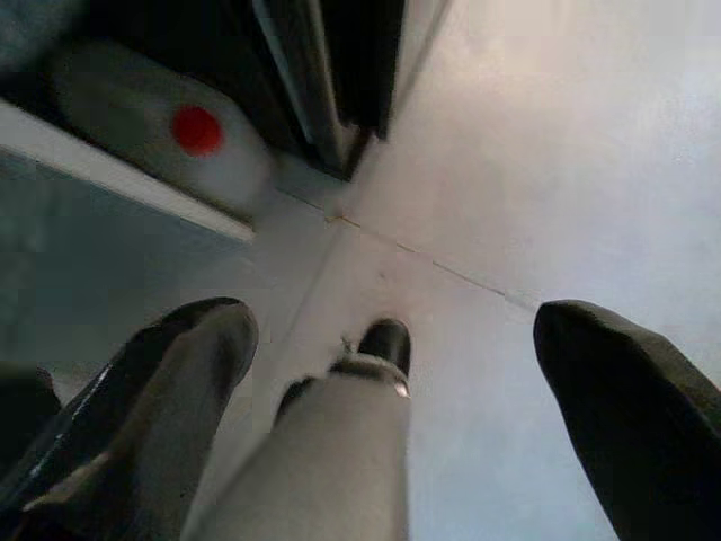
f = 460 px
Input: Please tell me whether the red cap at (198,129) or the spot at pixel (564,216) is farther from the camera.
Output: the spot at pixel (564,216)
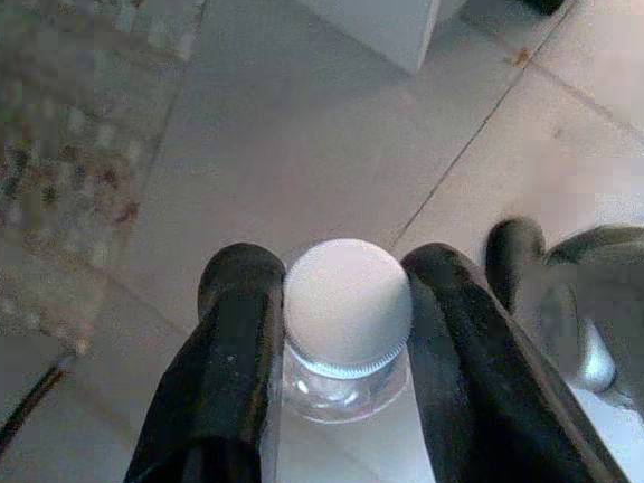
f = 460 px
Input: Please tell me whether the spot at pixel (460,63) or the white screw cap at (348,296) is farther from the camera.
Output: the spot at pixel (460,63)
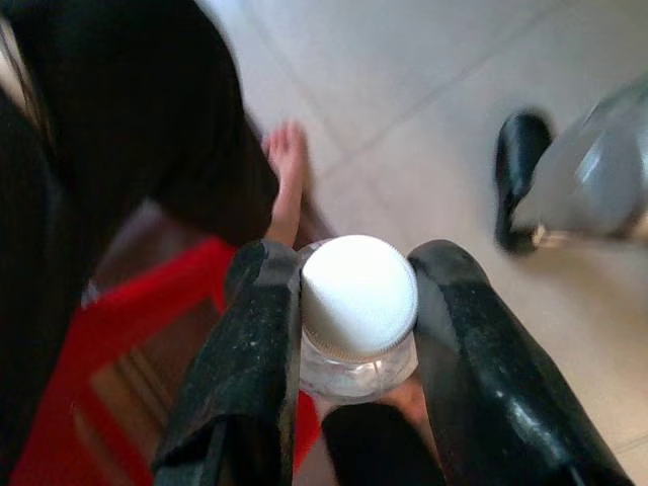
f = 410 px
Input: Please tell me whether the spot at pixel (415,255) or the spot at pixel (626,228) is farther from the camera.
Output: the spot at pixel (626,228)
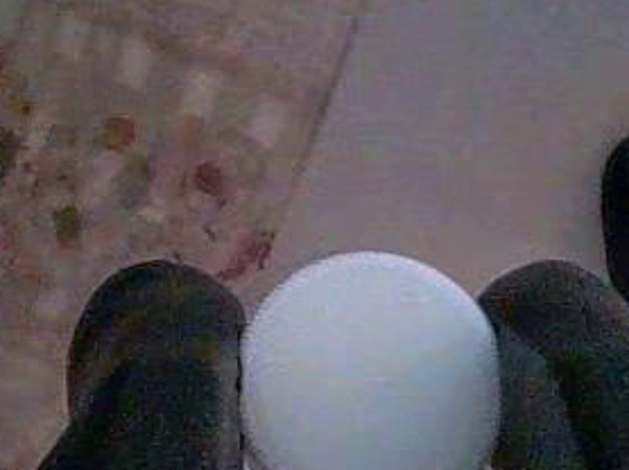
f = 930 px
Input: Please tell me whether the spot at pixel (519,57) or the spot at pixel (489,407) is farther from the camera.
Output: the spot at pixel (519,57)
